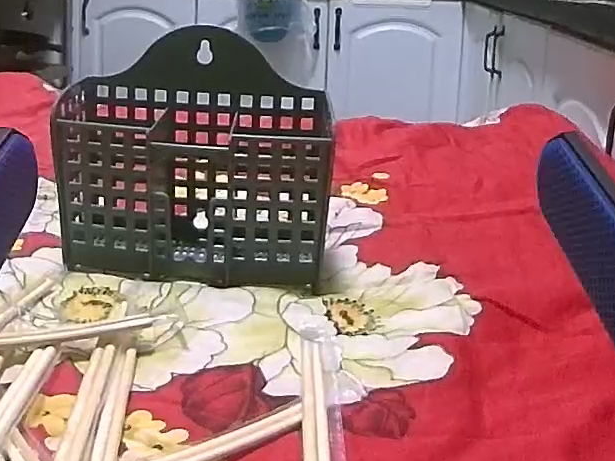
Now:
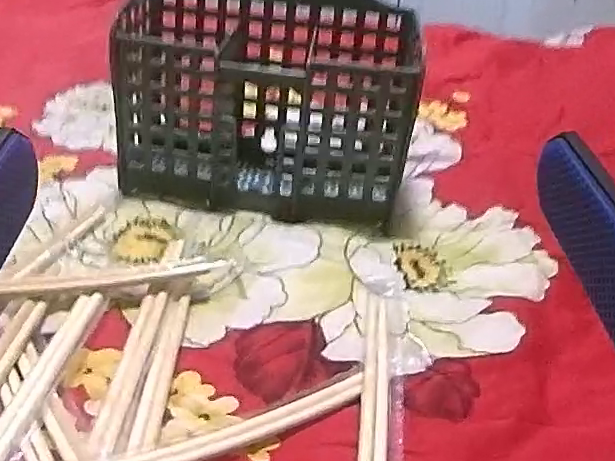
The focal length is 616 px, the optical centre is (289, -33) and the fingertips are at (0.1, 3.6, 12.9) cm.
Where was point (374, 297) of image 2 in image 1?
[308, 342]
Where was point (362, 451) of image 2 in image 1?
out of view
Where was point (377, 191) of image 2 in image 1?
[303, 254]
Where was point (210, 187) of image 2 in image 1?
[148, 259]
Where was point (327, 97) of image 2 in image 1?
[250, 169]
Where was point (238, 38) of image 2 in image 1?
[167, 123]
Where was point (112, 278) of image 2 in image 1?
[63, 332]
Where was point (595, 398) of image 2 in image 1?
[532, 412]
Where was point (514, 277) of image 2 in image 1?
[439, 318]
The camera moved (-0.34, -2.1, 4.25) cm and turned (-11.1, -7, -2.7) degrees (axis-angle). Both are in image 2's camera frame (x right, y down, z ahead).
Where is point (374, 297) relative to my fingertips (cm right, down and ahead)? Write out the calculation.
Match in image 1: (308, 342)
Lens distortion: too large to triangulate
Depth by eye ≈ 27.8 cm
Right of the camera ≈ 4.3 cm
Down from the camera ≈ 16.7 cm
From the fingertips = (right, down, depth) − fingertips = (4.3, 16.7, 27.8) − (0.1, 3.6, 12.9) = (4.2, 13.1, 14.9) cm
If I closed now, would that point be between the fingertips? no
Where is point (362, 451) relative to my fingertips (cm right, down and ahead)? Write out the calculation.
Match in image 1: out of view, so can't triangulate
Depth by eye ≈ 18.0 cm
Right of the camera ≈ 2.8 cm
Down from the camera ≈ 18.5 cm
From the fingertips = (right, down, depth) − fingertips = (2.8, 18.5, 18.0) − (0.1, 3.6, 12.9) = (2.7, 14.9, 5.1) cm
If I closed now, would that point be between the fingertips? no
